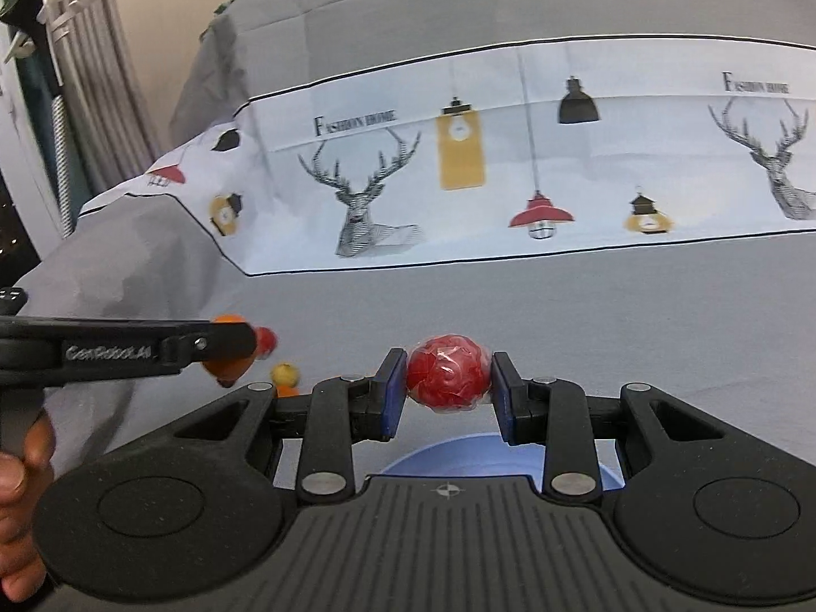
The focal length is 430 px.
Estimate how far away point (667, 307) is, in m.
0.374
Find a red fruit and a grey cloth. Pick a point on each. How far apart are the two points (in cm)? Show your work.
Red fruit: at (448, 373), depth ≈ 13.1 cm
Grey cloth: at (782, 335), depth ≈ 30.3 cm
Difference across the image ≈ 31.4 cm
Depth difference = 30.3 − 13.1 = 17.2 cm
Distance = √(difference across the image² + depth difference²) = √(31.4² + 17.2²) = 35.8 cm
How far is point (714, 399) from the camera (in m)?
0.278
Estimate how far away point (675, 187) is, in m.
0.503
